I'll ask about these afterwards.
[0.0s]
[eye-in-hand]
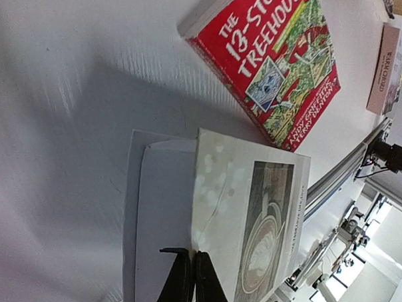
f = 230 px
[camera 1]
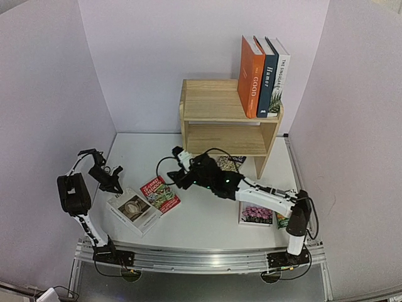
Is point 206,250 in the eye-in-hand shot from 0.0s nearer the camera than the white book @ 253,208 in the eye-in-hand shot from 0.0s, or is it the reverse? point 206,250 in the eye-in-hand shot from 0.0s
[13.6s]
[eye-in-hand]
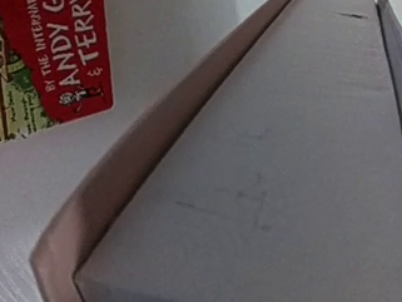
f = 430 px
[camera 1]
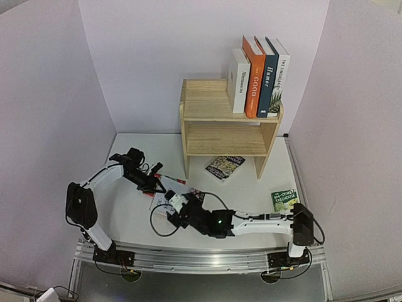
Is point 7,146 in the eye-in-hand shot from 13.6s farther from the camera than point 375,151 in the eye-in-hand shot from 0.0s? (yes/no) no
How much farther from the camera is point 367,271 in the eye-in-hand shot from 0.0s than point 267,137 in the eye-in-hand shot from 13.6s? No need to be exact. 344 cm
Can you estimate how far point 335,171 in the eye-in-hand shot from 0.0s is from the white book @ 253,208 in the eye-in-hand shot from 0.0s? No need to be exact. 45 cm
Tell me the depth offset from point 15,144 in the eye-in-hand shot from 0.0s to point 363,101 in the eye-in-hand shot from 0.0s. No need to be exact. 31 cm
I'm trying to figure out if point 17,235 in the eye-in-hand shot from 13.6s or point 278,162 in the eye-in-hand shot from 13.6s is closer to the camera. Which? point 278,162 in the eye-in-hand shot from 13.6s
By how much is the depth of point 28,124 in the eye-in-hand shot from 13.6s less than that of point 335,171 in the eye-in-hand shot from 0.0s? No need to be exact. 30 cm
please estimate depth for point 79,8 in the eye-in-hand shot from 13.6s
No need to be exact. 18 cm
